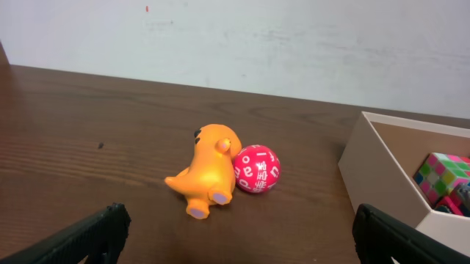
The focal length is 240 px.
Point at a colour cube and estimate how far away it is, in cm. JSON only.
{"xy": [444, 171], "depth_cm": 33.1}
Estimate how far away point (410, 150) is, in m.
0.369
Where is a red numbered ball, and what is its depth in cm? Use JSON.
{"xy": [257, 164], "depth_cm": 29.1}
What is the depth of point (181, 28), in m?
0.535
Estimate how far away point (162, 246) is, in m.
0.249
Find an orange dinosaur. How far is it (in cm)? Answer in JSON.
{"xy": [204, 182], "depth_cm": 25.4}
